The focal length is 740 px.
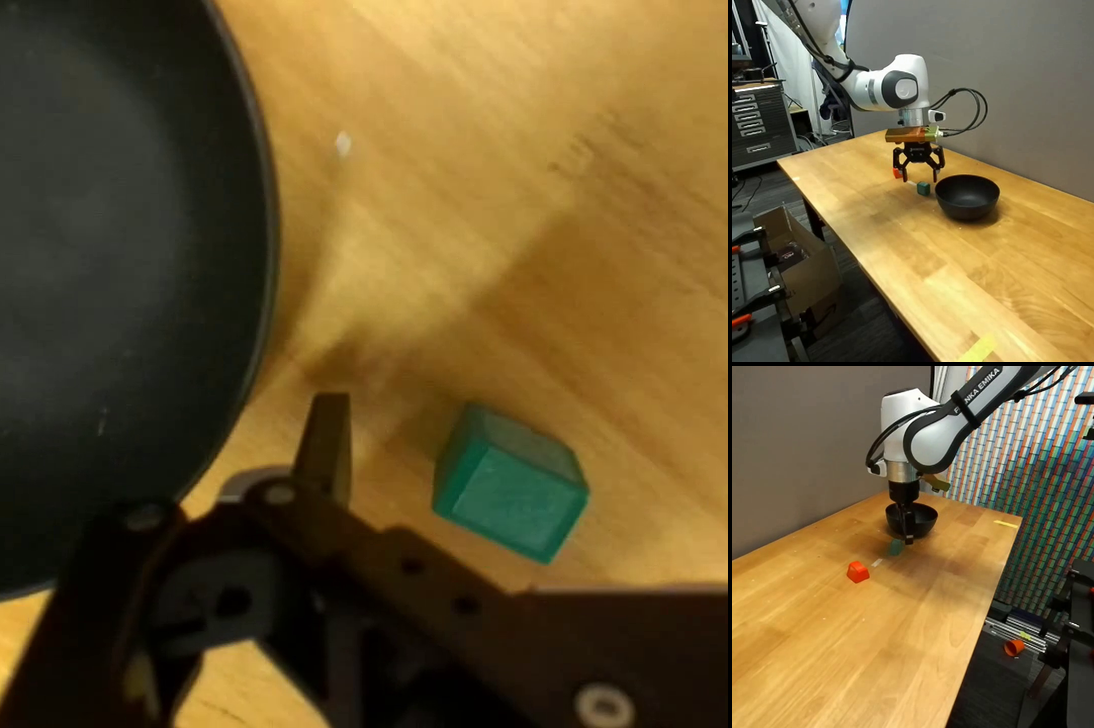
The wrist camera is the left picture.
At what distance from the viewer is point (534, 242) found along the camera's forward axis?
0.20 m

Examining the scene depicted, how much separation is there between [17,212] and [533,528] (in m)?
0.17

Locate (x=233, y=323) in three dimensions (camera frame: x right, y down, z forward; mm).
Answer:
(-32, -10, 186)

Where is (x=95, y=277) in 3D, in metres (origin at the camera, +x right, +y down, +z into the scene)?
(-0.075, -0.024, 0.216)

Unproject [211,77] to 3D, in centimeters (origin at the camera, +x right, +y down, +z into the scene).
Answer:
(-3.5, -6.5, 17.2)

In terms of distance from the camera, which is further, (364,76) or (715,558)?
(715,558)

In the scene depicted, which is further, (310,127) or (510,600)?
(310,127)

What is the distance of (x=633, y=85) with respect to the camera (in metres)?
0.19

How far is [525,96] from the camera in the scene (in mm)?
193

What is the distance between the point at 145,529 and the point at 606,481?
15.0 centimetres

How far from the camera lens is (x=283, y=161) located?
0.20 m

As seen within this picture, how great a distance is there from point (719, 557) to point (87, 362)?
196 mm

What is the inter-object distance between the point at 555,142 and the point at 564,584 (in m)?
0.13

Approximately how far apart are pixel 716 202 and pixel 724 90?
0.03 metres

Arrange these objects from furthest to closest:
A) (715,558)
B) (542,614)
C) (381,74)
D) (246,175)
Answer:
(715,558) → (381,74) → (246,175) → (542,614)

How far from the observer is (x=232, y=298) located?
18.7 centimetres

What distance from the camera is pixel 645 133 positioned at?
19.1cm

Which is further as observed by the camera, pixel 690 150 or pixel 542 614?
pixel 690 150

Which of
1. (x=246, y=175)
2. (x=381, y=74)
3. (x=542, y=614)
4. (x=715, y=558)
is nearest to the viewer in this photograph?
(x=542, y=614)

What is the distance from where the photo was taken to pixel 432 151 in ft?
0.65

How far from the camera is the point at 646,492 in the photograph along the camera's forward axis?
0.703 feet

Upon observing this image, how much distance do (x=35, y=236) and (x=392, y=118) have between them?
4.13 inches

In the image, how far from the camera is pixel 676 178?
19.3cm
